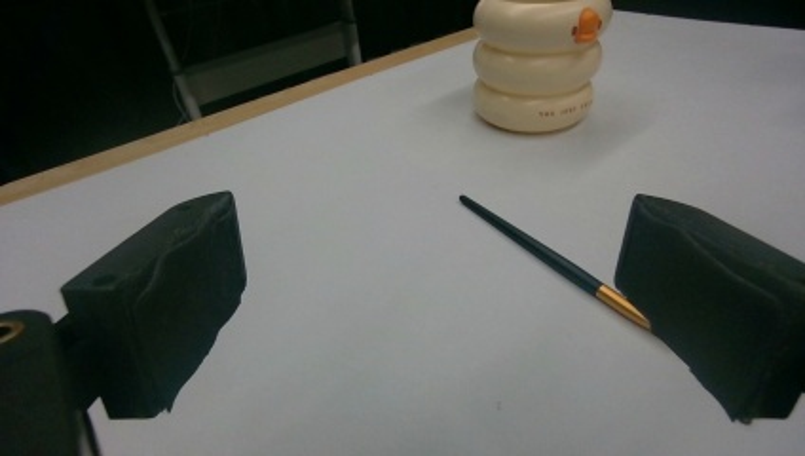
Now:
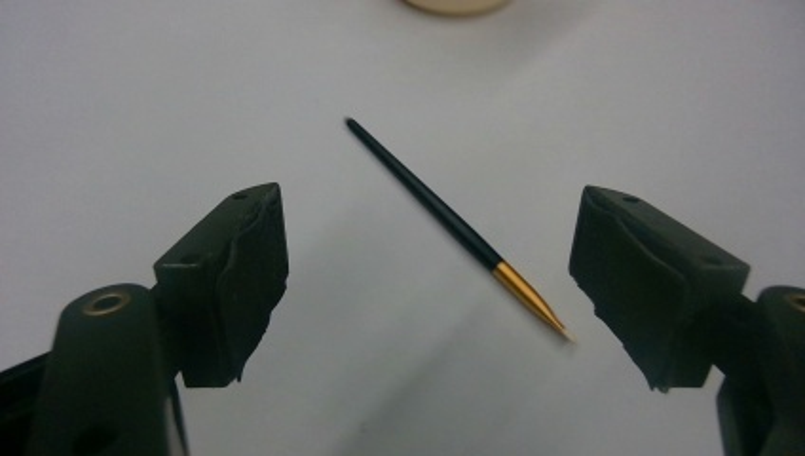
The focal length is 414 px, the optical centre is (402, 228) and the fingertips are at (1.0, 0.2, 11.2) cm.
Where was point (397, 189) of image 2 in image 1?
[502, 239]
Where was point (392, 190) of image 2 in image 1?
[499, 240]
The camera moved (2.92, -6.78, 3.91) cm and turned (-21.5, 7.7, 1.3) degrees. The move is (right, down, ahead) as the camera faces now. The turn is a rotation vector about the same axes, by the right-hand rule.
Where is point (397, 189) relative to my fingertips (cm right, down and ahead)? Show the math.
Same point in image 1: (502, 239)
Lens distortion: small
Without the rotation = (502, 239) rotated by (21.5, -7.7, -1.3) degrees = (447, 77)
Shift in y = 77 - 189 = -112 px
Pixels from centre = 77 - 228 = -151 px
Depth = (focal length * move down - pixels from centre * move ahead) / shift = (414 * (-6.78) - (-151) * 3.91) / (-112) = (-2806.92 - (-590.41)) / (-112) = -2216.51 / (-112) = 19.8 cm
Right of the camera = (x - centre x) * depth / focal length = (397 - 402) * 19.8 / 414 = -0.2 cm
Down from the camera = (y - centre y) * depth / focal length = (189 - 228) * 19.8 / 414 = -1.9 cm
From the fingertips = (right, down, depth) - fingertips = (-0.2, -1.9, 19.8) - (1.0, 0.2, 11.2) = (-1.2, -2.1, 8.6) cm
Between the fingers? no
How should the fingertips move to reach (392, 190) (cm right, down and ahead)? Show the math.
Same point in image 1: (499, 240)
Lens distortion: small
Without the rotation = (499, 240) rotated by (21.5, -7.7, -1.3) degrees = (444, 78)
Shift in y = 78 - 190 = -112 px
Pixels from centre = 78 - 228 = -150 px
Depth = (focal length * move down - pixels from centre * move ahead) / shift = (414 * (-6.78) - (-150) * 3.91) / (-112) = (-2806.92 - (-586.5)) / (-112) = -2220.42 / (-112) = 19.8 cm
Right of the camera = (x - centre x) * depth / focal length = (392 - 402) * 19.8 / 414 = -0.5 cm
Down from the camera = (y - centre y) * depth / focal length = (190 - 228) * 19.8 / 414 = -1.8 cm
From the fingertips = (right, down, depth) - fingertips = (-0.5, -1.8, 19.8) - (1.0, 0.2, 11.2) = (-1.5, -2.0, 8.6) cm
Between the fingers? no
